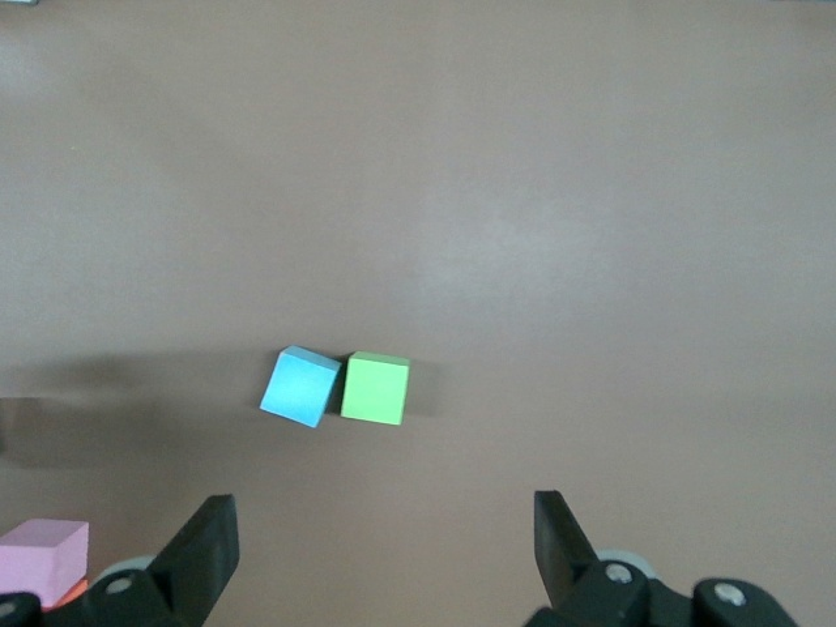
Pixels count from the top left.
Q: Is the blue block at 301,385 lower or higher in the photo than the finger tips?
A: higher
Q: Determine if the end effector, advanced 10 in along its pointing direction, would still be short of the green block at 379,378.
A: yes
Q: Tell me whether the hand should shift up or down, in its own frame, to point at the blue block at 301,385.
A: down
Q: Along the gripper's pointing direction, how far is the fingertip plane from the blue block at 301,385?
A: 33.7 cm
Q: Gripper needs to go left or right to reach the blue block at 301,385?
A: left
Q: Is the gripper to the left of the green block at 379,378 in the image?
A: no
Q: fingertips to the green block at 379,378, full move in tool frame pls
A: left 2.7 cm, down 4.2 cm, forward 33.9 cm
